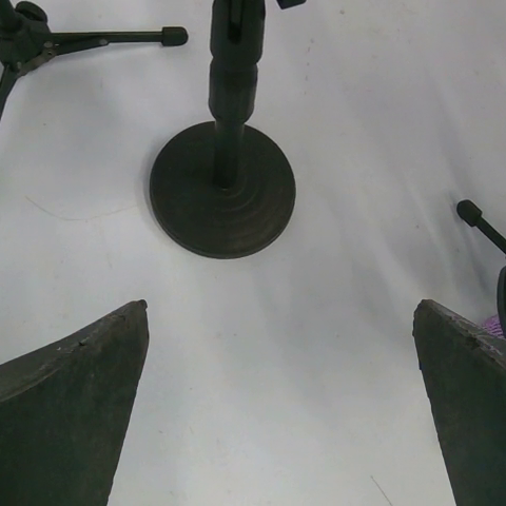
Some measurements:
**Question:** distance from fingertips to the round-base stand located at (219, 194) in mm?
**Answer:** 200 mm

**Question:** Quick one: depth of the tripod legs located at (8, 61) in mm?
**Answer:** 321 mm

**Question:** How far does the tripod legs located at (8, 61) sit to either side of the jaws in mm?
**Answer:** left: 196 mm

